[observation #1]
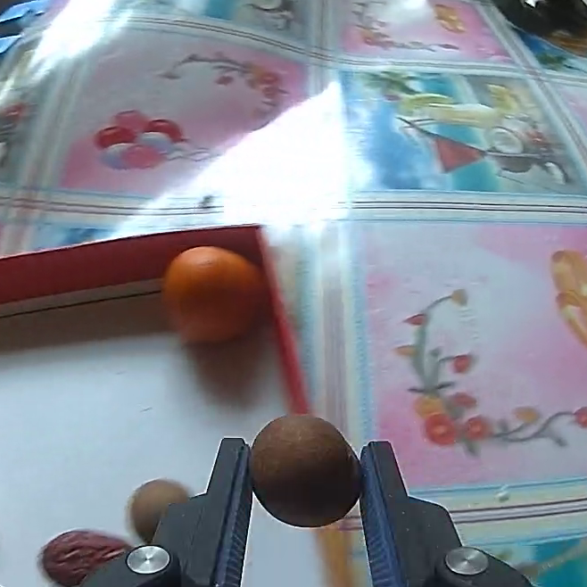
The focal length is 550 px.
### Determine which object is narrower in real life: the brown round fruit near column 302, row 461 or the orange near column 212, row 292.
The brown round fruit

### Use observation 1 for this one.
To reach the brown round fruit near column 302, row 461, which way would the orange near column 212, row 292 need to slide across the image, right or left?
Right

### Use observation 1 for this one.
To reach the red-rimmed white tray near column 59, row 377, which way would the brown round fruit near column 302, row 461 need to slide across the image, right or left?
Left

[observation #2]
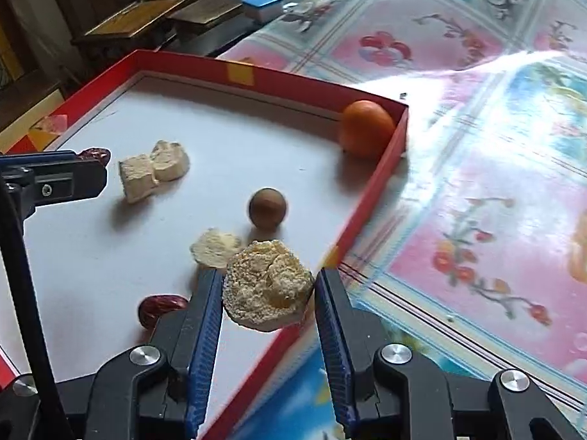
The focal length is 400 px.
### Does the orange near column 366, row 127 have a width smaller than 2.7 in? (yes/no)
Yes

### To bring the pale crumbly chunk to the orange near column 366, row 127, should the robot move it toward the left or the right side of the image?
Right

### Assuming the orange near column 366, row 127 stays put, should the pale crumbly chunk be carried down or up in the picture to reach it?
Up

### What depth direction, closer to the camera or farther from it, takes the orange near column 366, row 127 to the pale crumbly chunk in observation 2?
Closer

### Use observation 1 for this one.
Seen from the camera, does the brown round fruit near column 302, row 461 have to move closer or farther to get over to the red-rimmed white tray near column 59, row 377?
Farther

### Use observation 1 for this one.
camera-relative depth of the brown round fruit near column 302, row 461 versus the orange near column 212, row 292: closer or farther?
Closer

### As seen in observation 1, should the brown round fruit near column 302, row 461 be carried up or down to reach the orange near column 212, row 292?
Up

